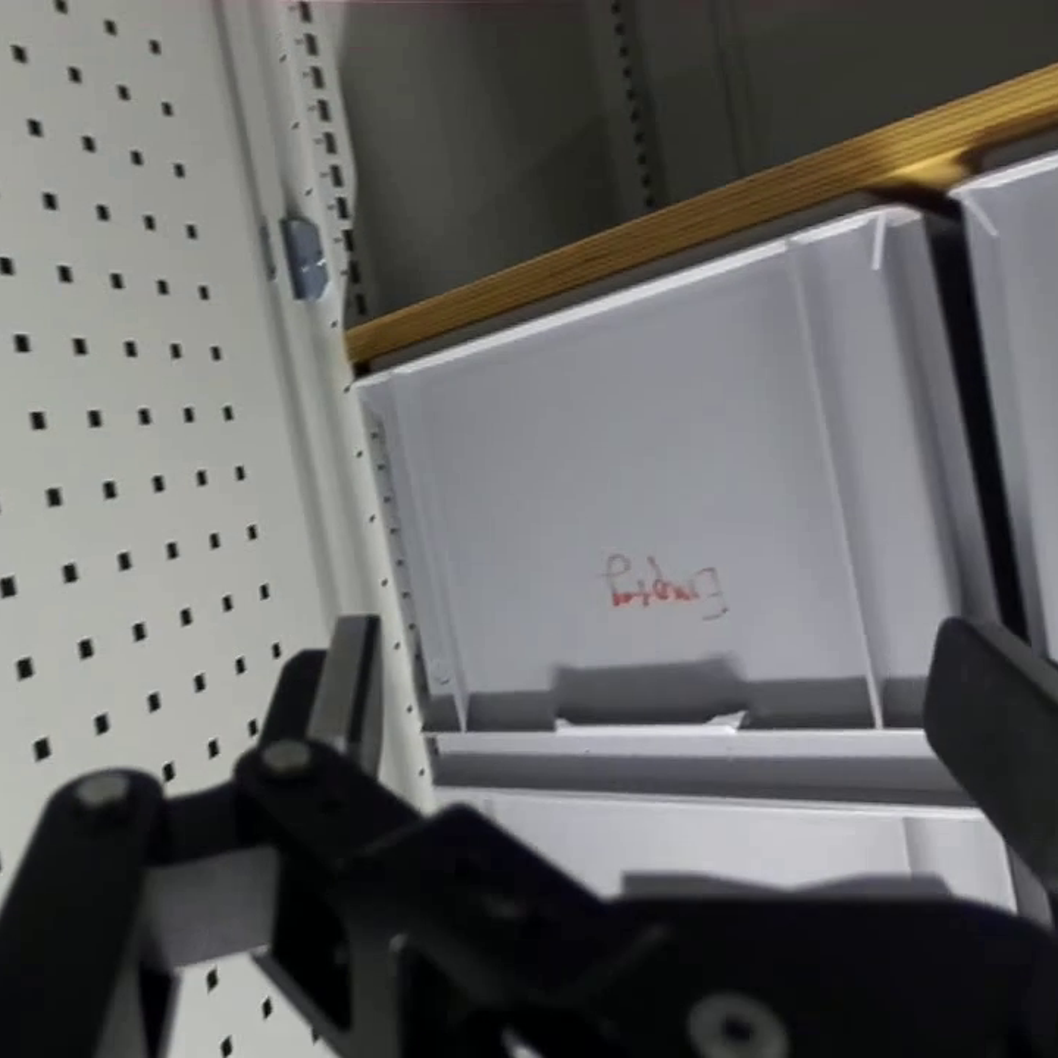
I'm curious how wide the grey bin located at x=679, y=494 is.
roughly 26.8 cm
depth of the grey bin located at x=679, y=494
roughly 61.0 cm
